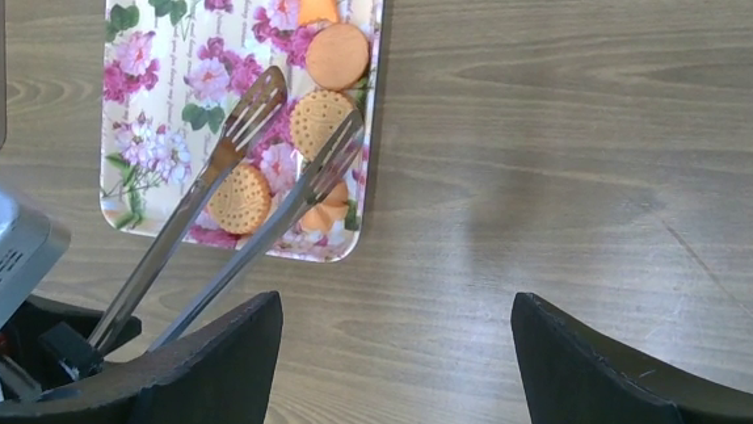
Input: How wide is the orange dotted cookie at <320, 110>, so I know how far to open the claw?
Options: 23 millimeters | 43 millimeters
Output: 43 millimeters
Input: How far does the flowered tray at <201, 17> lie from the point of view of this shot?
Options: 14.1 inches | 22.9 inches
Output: 14.1 inches
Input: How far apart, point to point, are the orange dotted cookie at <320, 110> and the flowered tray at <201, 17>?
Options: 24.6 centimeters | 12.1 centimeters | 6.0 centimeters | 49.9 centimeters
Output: 12.1 centimeters
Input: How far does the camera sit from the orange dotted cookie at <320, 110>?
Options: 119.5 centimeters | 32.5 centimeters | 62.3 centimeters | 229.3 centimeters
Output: 32.5 centimeters
